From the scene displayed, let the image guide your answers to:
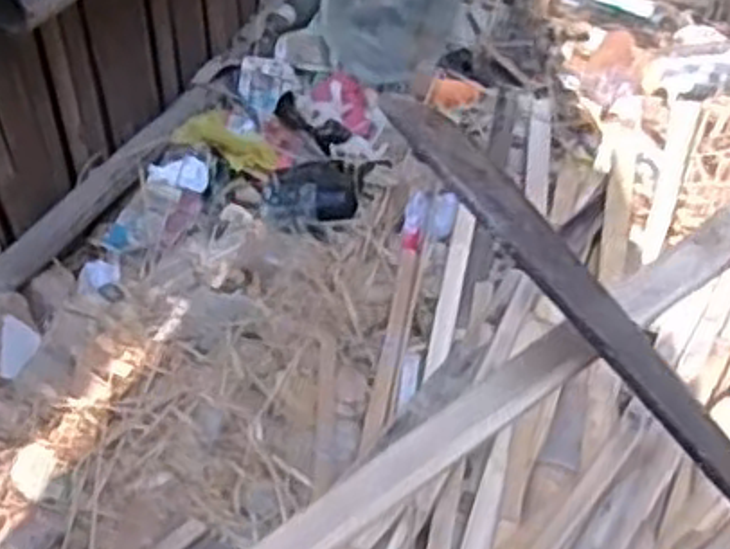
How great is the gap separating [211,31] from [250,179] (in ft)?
0.905

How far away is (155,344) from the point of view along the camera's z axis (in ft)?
3.672

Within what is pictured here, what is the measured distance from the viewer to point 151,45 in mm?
1356

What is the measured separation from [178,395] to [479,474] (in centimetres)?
31.3

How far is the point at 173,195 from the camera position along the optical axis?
1288mm

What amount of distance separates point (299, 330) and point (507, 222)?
79.4 cm

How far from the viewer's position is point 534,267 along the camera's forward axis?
348 millimetres

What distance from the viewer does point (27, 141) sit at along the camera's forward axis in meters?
1.175

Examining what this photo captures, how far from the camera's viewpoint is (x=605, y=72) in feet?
4.772

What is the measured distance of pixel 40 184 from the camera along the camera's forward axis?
1.209 meters

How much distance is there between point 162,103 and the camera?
1387 mm

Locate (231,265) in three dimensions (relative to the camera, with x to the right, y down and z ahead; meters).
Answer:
(-0.156, -0.010, 1.217)

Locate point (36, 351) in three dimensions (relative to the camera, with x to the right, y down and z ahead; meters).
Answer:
(-0.348, 0.082, 1.092)

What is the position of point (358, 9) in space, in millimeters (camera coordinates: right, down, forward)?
(-13, -362, 1494)

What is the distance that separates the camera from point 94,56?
48.76 inches

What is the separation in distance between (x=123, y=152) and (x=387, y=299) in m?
0.397

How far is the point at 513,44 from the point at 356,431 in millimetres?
713
